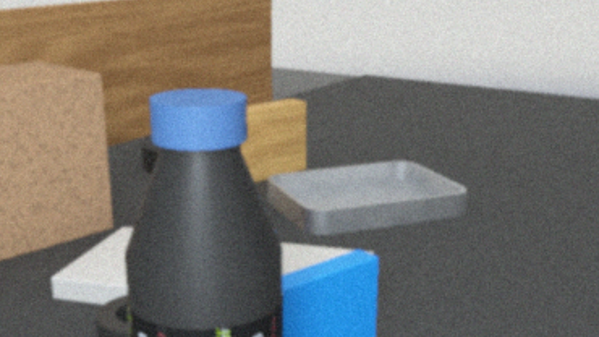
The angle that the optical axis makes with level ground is 15 deg.
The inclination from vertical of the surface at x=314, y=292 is 0 deg.
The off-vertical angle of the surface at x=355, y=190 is 88 deg.
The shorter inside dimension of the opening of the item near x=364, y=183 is 10 cm.
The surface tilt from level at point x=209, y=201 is 69 deg.
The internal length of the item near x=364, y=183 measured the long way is 13 cm.
